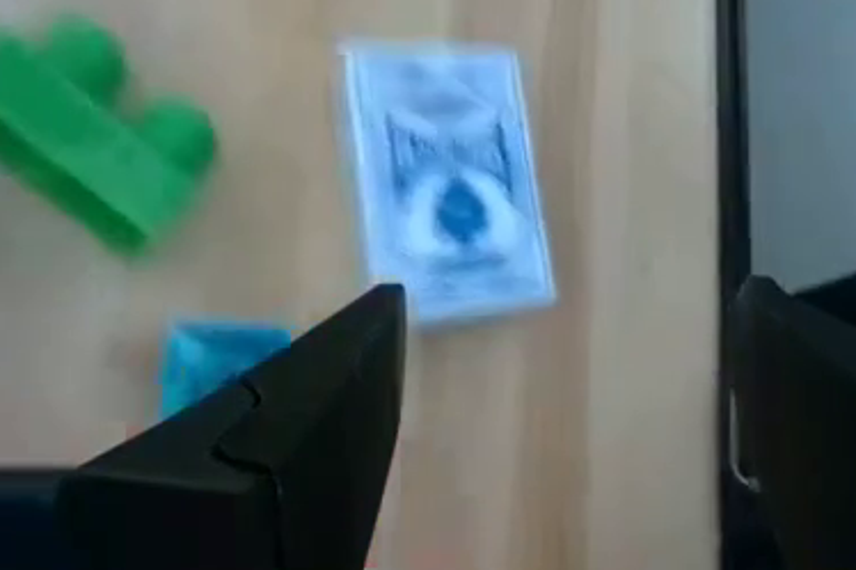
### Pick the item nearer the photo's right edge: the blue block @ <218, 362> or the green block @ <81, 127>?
the blue block

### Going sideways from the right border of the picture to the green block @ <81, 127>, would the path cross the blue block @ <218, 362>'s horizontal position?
yes

